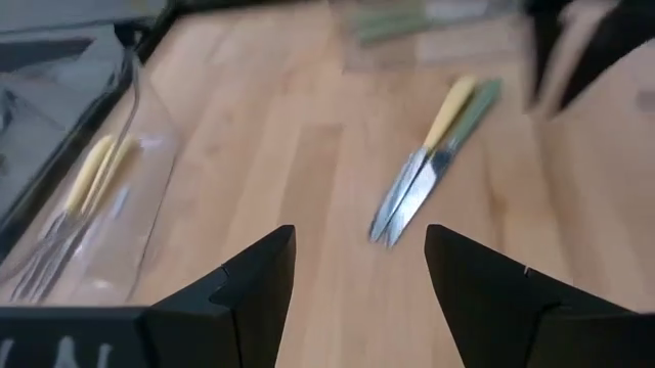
Input: Which side edge of the frame is the green handle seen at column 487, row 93 farthest from: right or left?
Output: left
Input: To push the green handle off the nearer of the photo's left and right edges, which side of it do I poke, left or right?
Output: left
